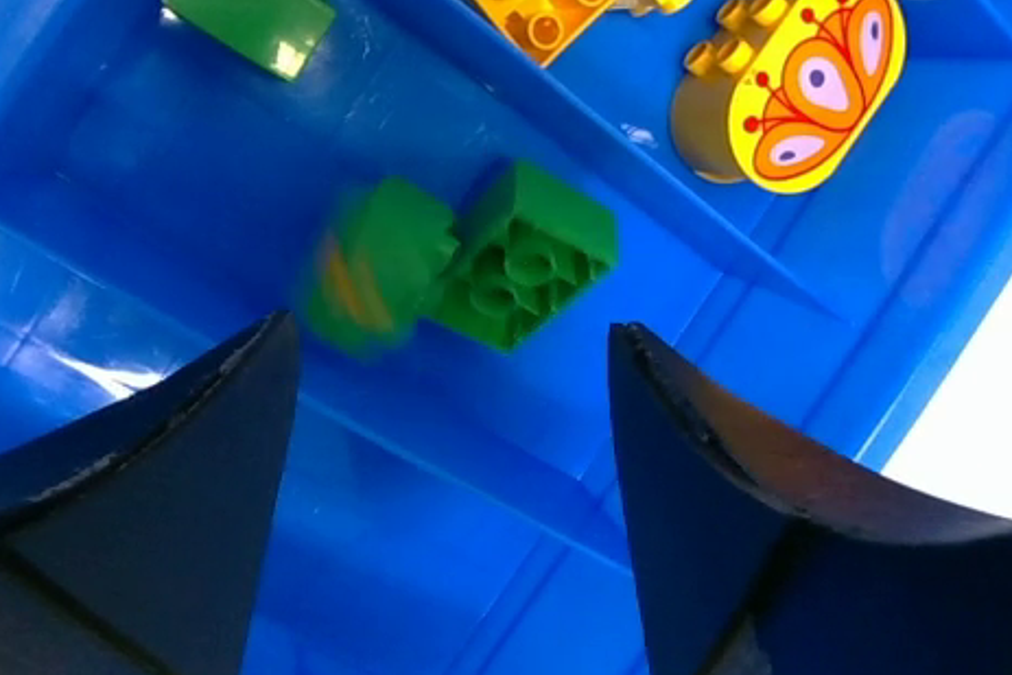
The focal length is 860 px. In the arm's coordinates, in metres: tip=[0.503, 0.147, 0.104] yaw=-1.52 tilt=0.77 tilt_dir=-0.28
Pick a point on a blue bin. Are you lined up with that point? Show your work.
Blue bin: at (73, 250)
Spot straight below the gripper: (393, 273)
Gap right in the picture ≈ -0.065 m
Gap up in the picture ≈ 0.011 m
Picture right, in the arm's axes = (cos(yaw), sin(yaw)) = (cos(-1.52), sin(-1.52)) = (0.051, -0.999)
Picture up, in the arm's axes = (-sin(yaw), cos(yaw)) = (0.999, 0.051)
Move = gap right × picture right + gap up × picture up = -0.065 × (0.051, -0.999) + 0.011 × (0.999, 0.051) = (0.008, 0.065) m
Target = tip + move = (0.503, 0.147) + (0.008, 0.065) = (0.511, 0.212) m
Distance to move = √(0.008² + 0.065²) = 0.065 m
Lined up (within 0.02 m)? 0.065 ≥ 0.02, so no
